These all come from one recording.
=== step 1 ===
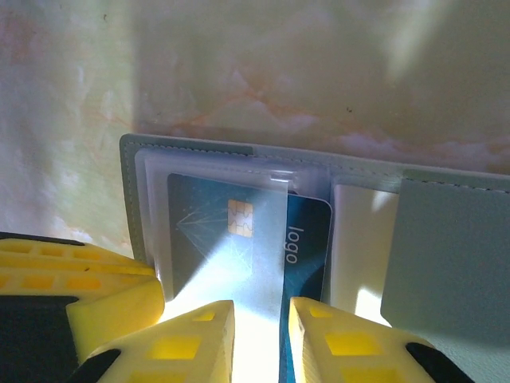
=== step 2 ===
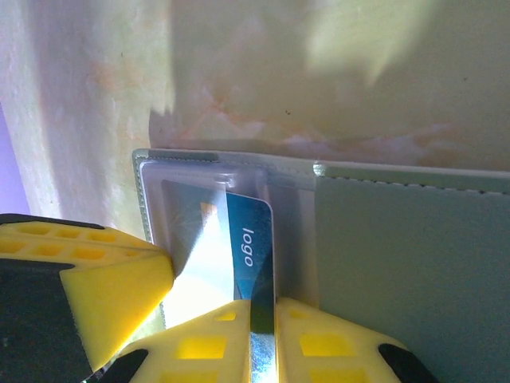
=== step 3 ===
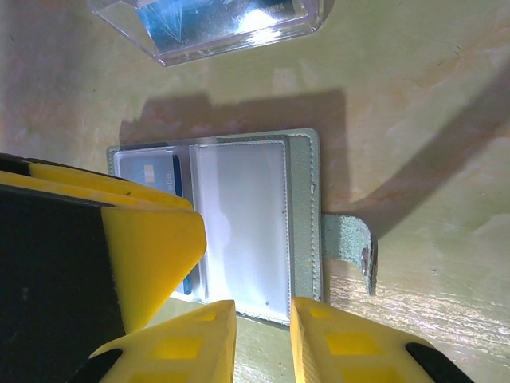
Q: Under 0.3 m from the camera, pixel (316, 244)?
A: Yes.
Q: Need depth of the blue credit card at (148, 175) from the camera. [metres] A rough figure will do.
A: 0.19 m.
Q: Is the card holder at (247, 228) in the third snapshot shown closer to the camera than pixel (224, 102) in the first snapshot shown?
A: No.
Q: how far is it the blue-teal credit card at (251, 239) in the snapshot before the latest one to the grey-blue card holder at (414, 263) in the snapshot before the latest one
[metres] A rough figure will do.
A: 0.04 m.
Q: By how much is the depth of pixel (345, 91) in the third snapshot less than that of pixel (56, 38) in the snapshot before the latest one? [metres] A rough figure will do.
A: 0.06 m.
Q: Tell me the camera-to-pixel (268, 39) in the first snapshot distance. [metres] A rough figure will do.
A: 0.09 m.
